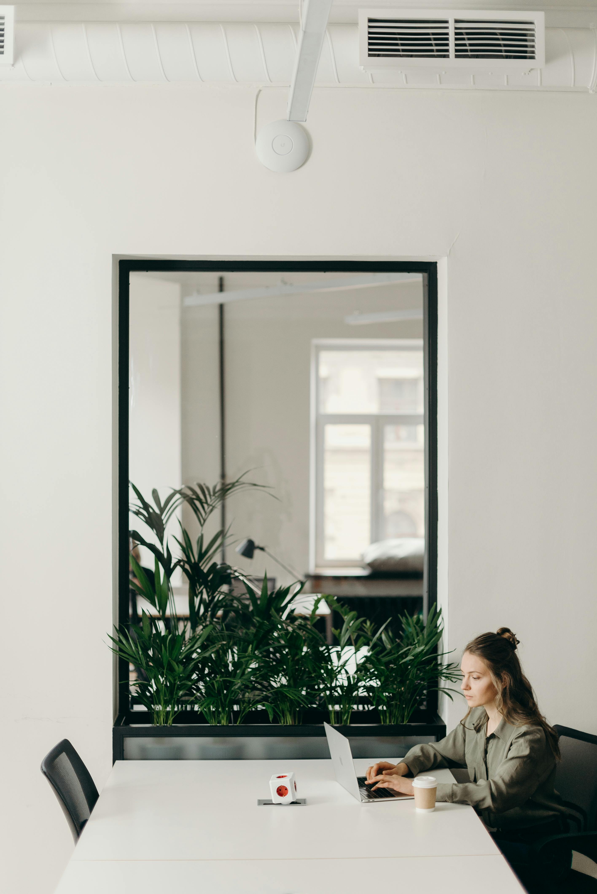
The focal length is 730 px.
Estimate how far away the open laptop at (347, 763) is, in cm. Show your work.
Opposite edges: (325, 722), (409, 799)
True size: about 36.9 cm
Size in pixels = sqrt((409 - 325)^2 + (799 - 722)^2) = 114 px
Depth = focal length * true size / size in pixels = 730 * 36.9 / 114 = 236.3 cm
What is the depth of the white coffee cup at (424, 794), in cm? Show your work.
Opposite edges: (424, 775), (424, 809)
True size: about 10.6 cm
Size in pixels = 809 - 775 = 34 px
Depth = focal length * true size / size in pixels = 730 * 10.6 / 34 = 227.6 cm
